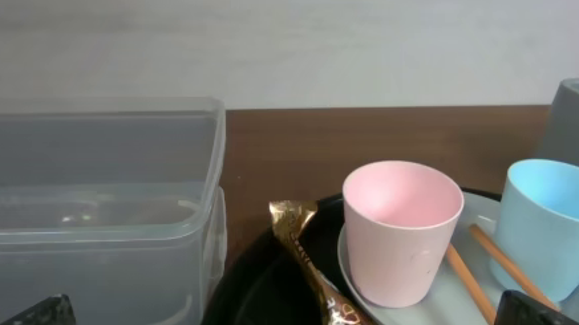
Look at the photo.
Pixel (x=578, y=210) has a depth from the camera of 31.0 cm.
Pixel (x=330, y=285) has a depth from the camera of 29.4 cm.
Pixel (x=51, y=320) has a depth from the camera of 8.5 cm.
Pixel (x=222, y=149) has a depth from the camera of 30.1 cm.
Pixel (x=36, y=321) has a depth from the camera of 8.1 cm.
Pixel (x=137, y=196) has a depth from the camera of 41.6 cm.
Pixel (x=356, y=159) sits 50.8 cm from the camera.
